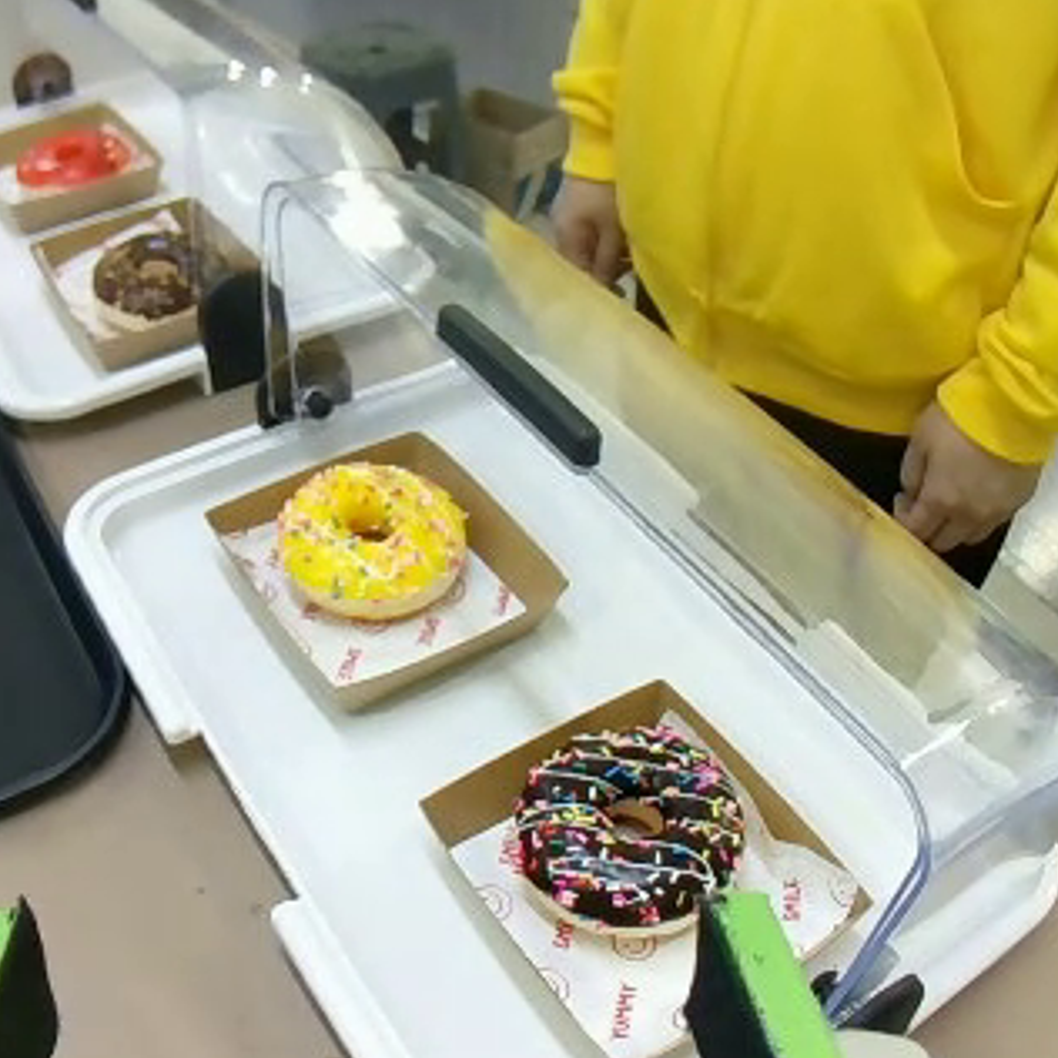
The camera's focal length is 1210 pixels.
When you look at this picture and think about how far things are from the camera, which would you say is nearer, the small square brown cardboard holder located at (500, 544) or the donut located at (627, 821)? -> The donut, it seems.
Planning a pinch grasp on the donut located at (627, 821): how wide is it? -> I'd estimate 3.6 inches.
